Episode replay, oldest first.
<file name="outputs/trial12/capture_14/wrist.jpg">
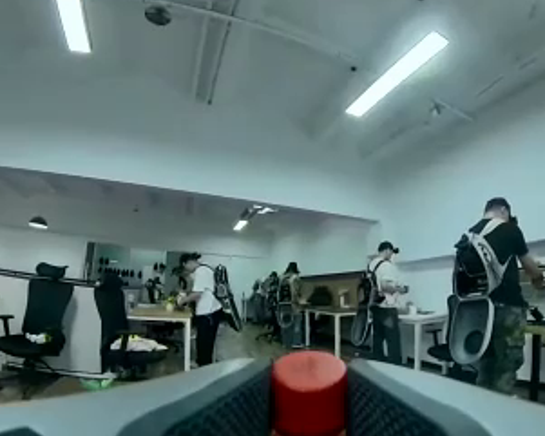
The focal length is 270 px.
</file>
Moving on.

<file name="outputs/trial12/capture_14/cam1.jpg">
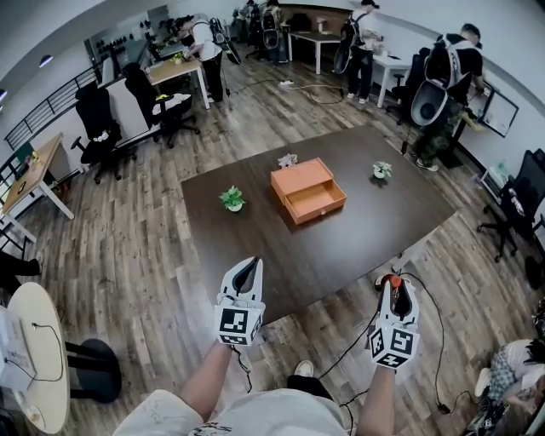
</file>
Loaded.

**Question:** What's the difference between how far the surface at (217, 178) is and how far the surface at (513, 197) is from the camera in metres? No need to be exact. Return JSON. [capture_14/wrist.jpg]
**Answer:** {"answer_m": 1.2}

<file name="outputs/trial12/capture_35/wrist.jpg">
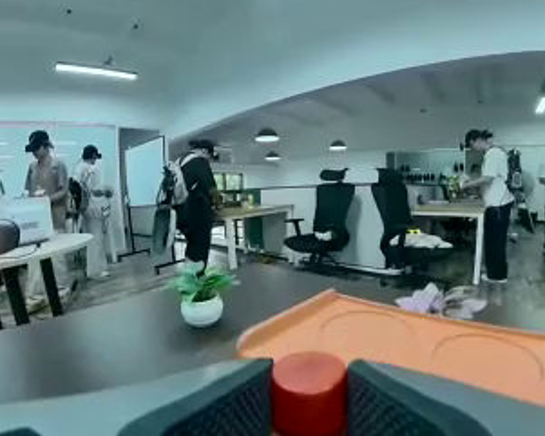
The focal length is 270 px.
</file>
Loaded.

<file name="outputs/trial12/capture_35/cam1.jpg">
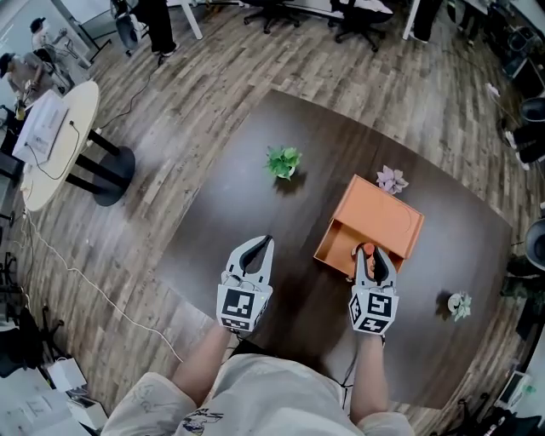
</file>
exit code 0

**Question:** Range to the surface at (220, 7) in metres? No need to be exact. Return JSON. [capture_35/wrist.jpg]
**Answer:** {"answer_m": 3.3}

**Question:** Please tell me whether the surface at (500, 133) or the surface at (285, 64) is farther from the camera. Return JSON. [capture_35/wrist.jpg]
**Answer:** {"answer": "surface at (500, 133)"}

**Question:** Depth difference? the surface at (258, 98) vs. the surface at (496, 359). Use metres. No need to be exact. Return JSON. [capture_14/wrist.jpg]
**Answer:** {"answer_m": 2.1}

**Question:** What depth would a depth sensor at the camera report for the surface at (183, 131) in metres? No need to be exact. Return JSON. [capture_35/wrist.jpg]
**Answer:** {"answer_m": 5.1}

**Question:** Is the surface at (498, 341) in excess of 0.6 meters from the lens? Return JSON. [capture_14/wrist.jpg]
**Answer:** {"answer": true}

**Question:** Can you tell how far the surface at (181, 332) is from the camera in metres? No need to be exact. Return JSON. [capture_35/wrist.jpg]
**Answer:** {"answer_m": 0.4}

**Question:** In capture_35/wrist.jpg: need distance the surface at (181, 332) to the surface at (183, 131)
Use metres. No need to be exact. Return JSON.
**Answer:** {"answer_m": 5.3}

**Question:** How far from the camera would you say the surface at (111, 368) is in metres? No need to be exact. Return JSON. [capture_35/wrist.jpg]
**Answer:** {"answer_m": 0.3}

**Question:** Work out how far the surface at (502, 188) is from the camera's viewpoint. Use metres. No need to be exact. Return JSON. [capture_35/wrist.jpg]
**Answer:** {"answer_m": 2.0}

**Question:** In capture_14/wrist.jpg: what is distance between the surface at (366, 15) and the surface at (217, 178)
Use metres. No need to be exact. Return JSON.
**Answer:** {"answer_m": 2.3}

